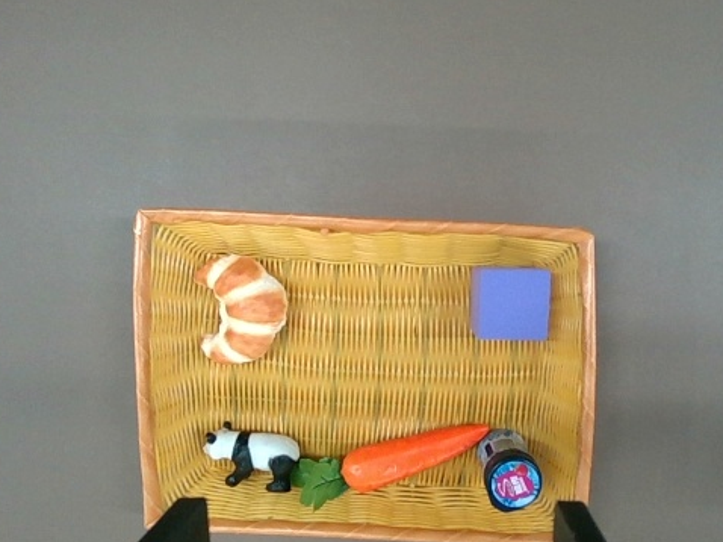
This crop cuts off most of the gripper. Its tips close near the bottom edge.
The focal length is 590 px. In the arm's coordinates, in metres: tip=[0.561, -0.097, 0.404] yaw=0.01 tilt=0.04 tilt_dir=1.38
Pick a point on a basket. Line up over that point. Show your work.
Basket: at (377, 359)
Spot straight below the gripper: (404, 359)
Error right in the picture ≈ -0.026 m
Error up in the picture ≈ 0.001 m
Picture right, in the arm's axes = (cos(yaw), sin(yaw)) = (cos(0.01), sin(0.01)) = (1.000, 0.010)
Picture up, in the arm's axes = (-sin(yaw), cos(yaw)) = (-0.010, 1.000)
Move = error right × picture right + error up × picture up = -0.026 × (1.000, 0.010) + 0.001 × (-0.010, 1.000) = (-0.026, 0.001) m
Target = tip + move = (0.561, -0.097) + (-0.026, 0.001) = (0.535, -0.096) m
Distance to move = √((-0.026)² + 0.001²) = 0.026 m
Lined up before the move (within 0.02 m)? 0.026 ≥ 0.02, so no
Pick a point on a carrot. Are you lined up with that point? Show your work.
Carrot: at (377, 465)
Spot straight below the gripper: (404, 359)
Error right in the picture ≈ -0.027 m
Error up in the picture ≈ -0.094 m
Picture right, in the arm's axes = (cos(yaw), sin(yaw)) = (cos(0.01), sin(0.01)) = (1.000, 0.010)
Picture up, in the arm's axes = (-sin(yaw), cos(yaw)) = (-0.010, 1.000)
Move = error right × picture right + error up × picture up = -0.027 × (1.000, 0.010) + (-0.094) × (-0.010, 1.000) = (-0.026, -0.094) m
Target = tip + move = (0.561, -0.097) + (-0.026, -0.094) = (0.535, -0.191) m
Distance to move = √((-0.026)² + (-0.094)²) = 0.098 m
Lined up (within 0.02 m)? 0.098 ≥ 0.02, so no
